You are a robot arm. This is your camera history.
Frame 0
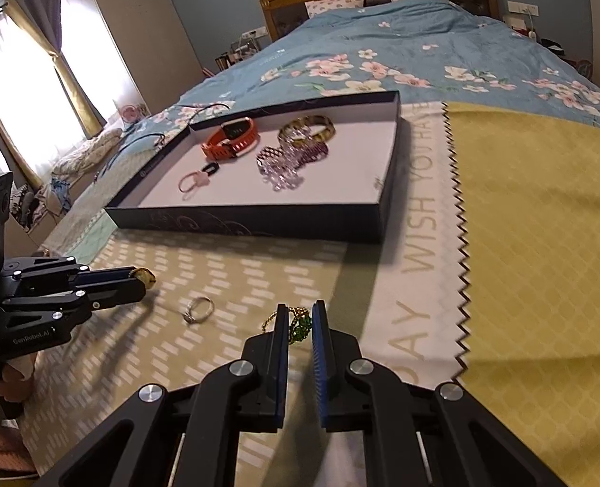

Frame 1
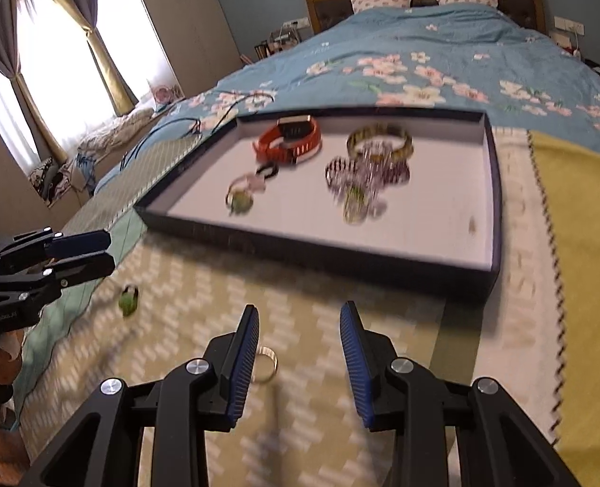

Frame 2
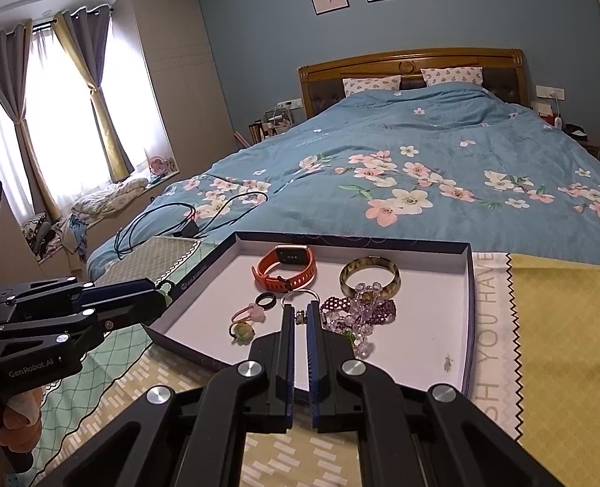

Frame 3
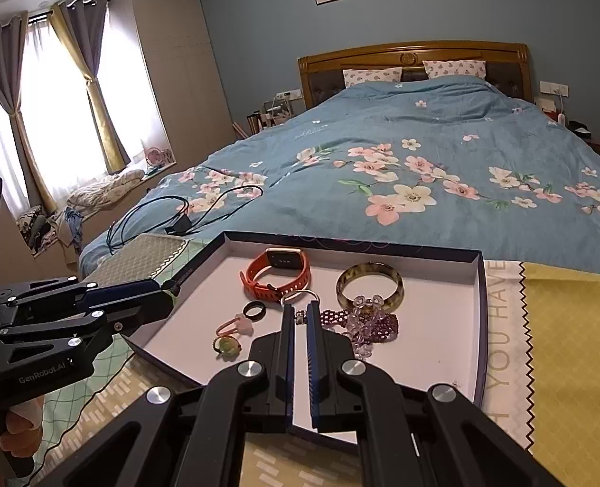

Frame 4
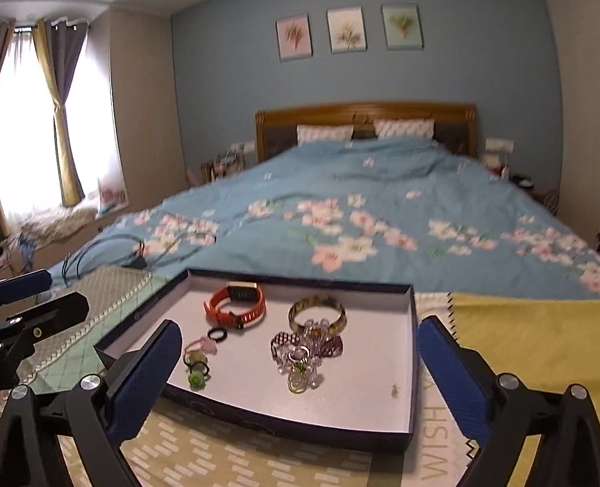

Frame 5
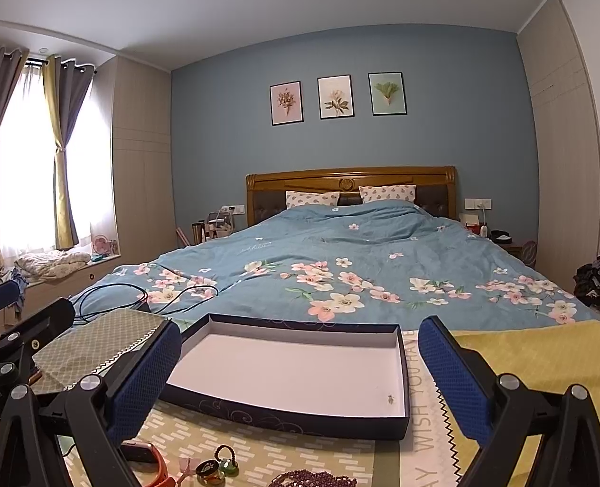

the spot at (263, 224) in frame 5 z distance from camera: 79.8 inches
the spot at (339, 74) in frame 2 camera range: 79.4 inches
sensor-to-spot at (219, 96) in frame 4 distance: 97.0 inches
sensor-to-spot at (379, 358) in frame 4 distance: 9.8 inches
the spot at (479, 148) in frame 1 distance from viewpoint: 8.7 inches
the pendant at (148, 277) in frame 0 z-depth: 7.8 inches
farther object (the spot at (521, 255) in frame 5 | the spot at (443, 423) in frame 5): the spot at (521, 255) in frame 5
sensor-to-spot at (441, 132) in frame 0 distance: 9.5 inches
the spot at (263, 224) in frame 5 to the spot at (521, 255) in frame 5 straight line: 86.9 inches
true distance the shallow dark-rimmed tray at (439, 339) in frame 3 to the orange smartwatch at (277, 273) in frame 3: 7.2 inches
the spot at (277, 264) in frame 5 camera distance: 38.5 inches
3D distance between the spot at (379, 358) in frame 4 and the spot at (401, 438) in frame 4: 4.2 inches
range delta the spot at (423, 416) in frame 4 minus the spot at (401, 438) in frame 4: 1.4 inches
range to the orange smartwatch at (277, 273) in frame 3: 12.5 inches
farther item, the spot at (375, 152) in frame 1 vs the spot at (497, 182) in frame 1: the spot at (375, 152) in frame 1
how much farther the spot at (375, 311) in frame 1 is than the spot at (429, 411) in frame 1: 3.6 inches
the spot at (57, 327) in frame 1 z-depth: 8.2 inches
